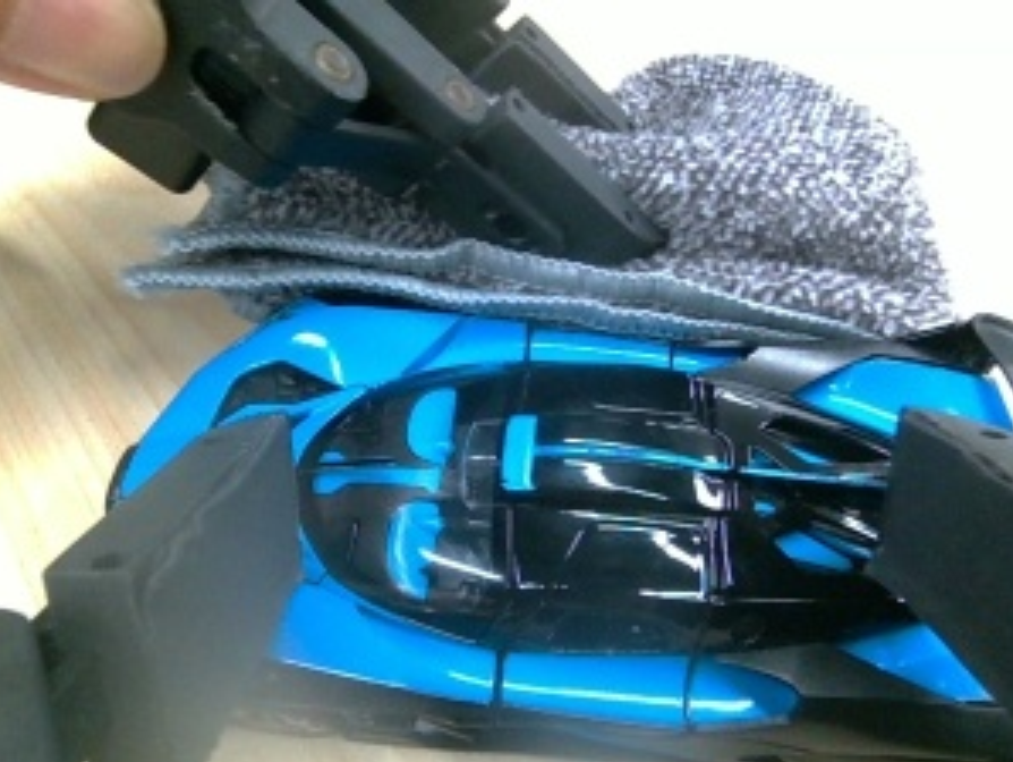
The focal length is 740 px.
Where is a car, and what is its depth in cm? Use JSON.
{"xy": [589, 501], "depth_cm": 9.7}
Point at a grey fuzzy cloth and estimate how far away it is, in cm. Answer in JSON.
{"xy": [756, 161], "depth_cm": 12.7}
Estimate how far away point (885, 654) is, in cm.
9.5
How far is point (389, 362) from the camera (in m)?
0.119
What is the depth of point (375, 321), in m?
0.122
